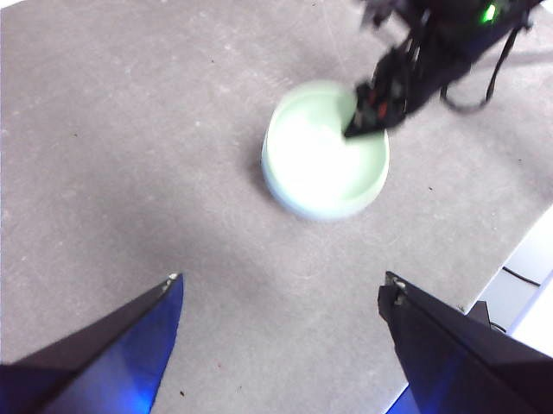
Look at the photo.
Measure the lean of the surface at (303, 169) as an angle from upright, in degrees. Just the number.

81

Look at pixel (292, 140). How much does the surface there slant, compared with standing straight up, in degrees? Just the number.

61

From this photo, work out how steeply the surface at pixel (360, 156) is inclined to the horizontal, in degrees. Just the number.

25

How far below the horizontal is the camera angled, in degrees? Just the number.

61

